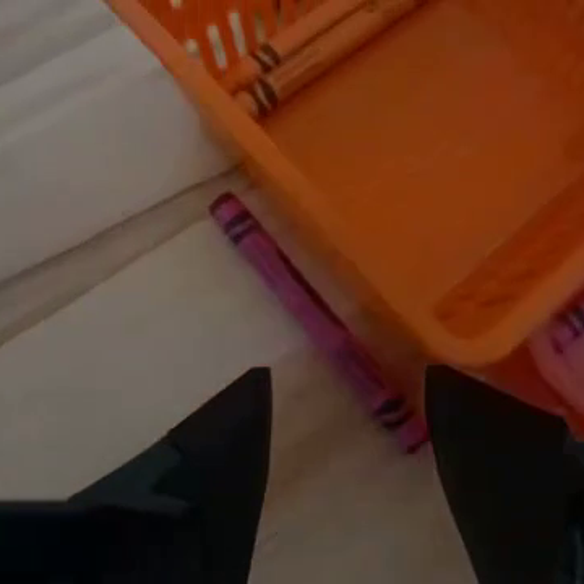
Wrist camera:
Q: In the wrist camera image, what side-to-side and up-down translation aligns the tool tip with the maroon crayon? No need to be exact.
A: 1 cm to the left; 0 cm up
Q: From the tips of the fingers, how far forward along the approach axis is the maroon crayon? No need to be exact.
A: About 3 cm
